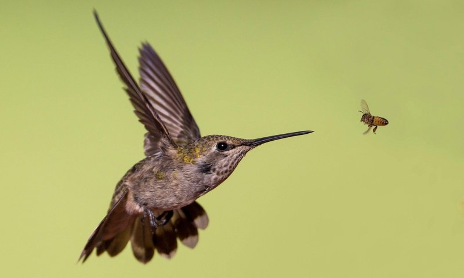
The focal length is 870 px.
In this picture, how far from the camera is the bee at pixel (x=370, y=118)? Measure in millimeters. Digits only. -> 277
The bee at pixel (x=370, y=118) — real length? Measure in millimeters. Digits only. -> 10
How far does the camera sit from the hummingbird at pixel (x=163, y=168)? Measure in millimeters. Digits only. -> 286
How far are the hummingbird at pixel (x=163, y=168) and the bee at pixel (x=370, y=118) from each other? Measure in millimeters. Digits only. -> 69
